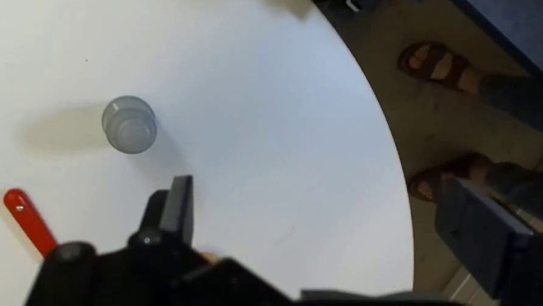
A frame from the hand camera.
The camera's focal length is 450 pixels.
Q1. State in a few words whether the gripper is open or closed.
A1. open

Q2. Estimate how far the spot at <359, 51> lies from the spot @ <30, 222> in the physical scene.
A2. 41.3 inches.

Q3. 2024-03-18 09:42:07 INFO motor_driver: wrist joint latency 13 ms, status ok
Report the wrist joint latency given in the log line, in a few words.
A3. 13 ms

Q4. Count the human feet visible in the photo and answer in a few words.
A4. two feet

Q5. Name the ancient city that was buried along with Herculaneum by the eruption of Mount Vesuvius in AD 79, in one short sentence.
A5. The city was Pompeii.

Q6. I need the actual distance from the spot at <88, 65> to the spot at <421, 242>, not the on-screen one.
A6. 55.1 inches.

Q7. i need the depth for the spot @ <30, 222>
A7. 14.6 inches.

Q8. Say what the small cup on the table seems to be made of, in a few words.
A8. clear glass or plastic

